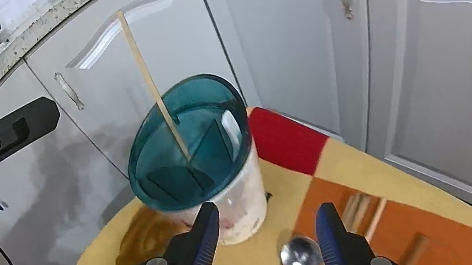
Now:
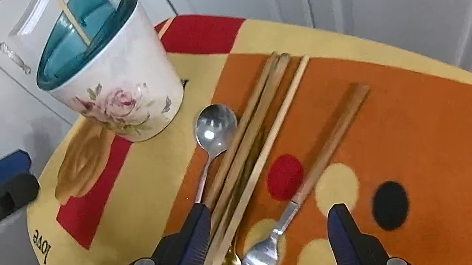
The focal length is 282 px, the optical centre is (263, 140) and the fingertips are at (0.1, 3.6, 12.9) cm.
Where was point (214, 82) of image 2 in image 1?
[298, 205]
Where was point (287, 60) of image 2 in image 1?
[368, 201]
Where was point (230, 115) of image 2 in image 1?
[319, 251]
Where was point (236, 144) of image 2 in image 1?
out of view
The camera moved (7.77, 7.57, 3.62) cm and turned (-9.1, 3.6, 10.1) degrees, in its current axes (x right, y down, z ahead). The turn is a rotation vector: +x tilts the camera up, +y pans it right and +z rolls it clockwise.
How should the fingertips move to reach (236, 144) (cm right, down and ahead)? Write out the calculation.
Match in image 1: out of view, so can't triangulate
Depth by eye ≈ 22.7 cm
Right of the camera = (x − centre x) × depth / focal length = (236 − 263) × 22.7 / 282 = -2.2 cm
Down from the camera = (y − centre y) × depth / focal length = (144 − 140) × 22.7 / 282 = 0.3 cm
From the fingertips = (right, down, depth) − fingertips = (-2.2, 0.3, 22.7) − (0.1, 3.6, 12.9) = (-2.3, -3.3, 9.8) cm
Between the fingers? no
